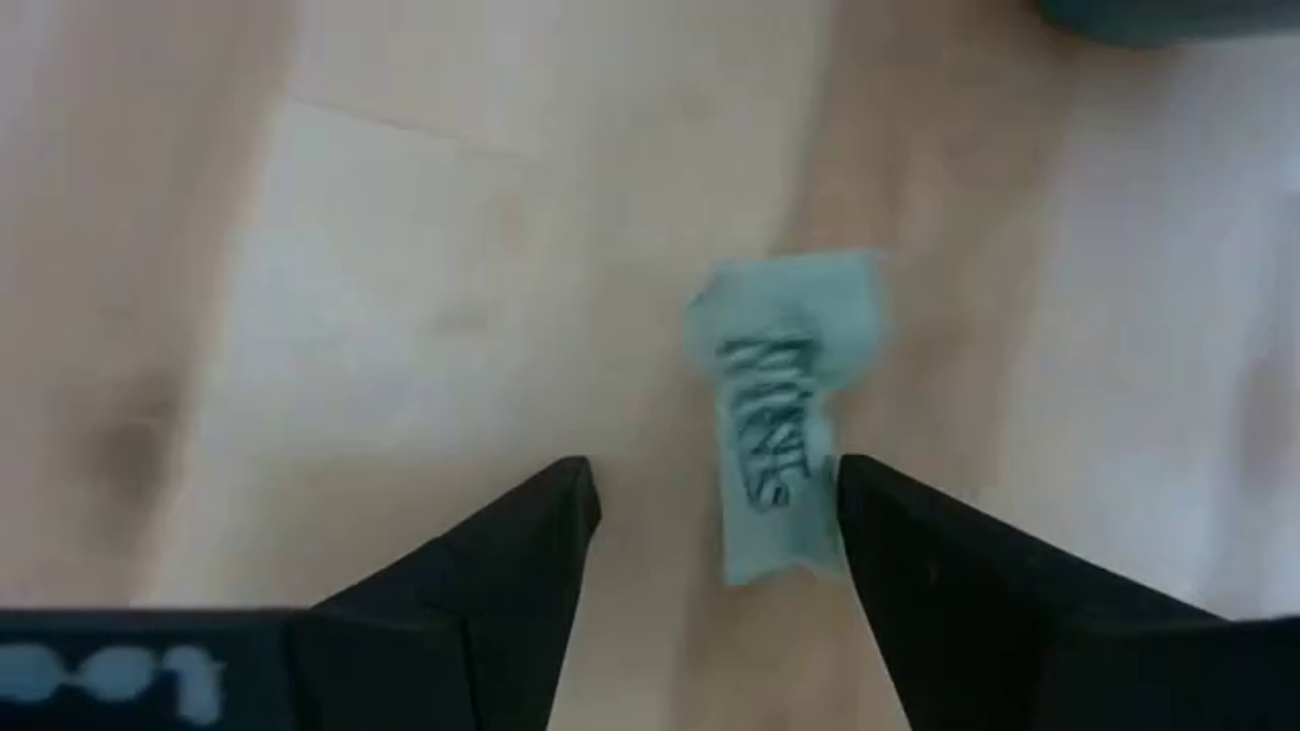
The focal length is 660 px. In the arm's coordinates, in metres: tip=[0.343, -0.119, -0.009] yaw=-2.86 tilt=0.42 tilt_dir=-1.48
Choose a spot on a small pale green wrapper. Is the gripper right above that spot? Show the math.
Small pale green wrapper: at (783, 415)
Where the gripper would land: (715, 487)
Offset right in the picture ≈ 0.010 m
Offset up in the picture ≈ 0.012 m
Picture right, in the arm's axes = (cos(yaw), sin(yaw)) = (cos(-2.86), sin(-2.86)) = (-0.961, -0.278)
Picture up, in the arm's axes = (-sin(yaw), cos(yaw)) = (0.278, -0.961)
Move = offset right · picture right + offset up · picture up = 0.010 · (-0.961, -0.278) + 0.012 · (0.278, -0.961) = (-0.006, -0.014) m
Target = tip + move = (0.343, -0.119) + (-0.006, -0.014) = (0.337, -0.133) m
Length of the move = √((-0.006)² + (-0.014)²) = 0.015 m
Lined up (within 0.02 m)? 0.015 < 0.02, so yes
